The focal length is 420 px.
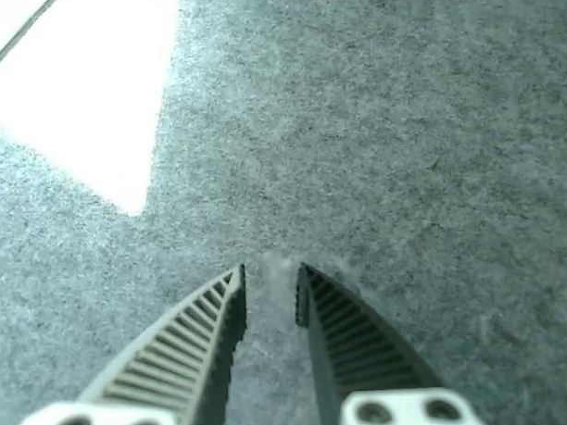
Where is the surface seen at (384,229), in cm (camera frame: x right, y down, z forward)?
(4.7, 0.8, 19.5)

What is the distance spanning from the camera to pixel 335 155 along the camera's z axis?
8.22 inches

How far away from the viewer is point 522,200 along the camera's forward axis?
199 millimetres

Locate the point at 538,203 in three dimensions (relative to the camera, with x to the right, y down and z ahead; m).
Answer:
(0.120, -0.004, 0.199)

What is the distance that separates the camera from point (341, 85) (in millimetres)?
224

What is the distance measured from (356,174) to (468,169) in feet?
0.178

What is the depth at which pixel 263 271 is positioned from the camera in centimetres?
18.9

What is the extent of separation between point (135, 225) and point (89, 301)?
39 mm

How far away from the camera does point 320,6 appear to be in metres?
0.244

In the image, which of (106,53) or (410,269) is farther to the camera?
(106,53)

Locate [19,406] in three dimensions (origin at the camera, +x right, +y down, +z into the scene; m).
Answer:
(-0.107, 0.079, 0.169)

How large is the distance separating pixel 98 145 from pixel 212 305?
13.5 centimetres

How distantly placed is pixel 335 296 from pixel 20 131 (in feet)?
0.625

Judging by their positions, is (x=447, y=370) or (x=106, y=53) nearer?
(x=447, y=370)

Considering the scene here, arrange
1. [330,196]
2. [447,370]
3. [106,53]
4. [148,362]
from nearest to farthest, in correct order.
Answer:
[148,362] < [447,370] < [330,196] < [106,53]

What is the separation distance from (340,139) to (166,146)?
0.089 m

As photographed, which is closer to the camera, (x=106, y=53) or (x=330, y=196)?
(x=330, y=196)

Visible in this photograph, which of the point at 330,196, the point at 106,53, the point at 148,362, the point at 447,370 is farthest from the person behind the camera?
the point at 106,53

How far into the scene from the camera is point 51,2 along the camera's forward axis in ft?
0.807

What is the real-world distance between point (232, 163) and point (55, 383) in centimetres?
12.3

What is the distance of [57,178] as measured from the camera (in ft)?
0.677

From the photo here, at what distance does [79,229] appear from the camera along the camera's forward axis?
0.197 metres

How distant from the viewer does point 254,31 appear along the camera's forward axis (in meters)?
0.238
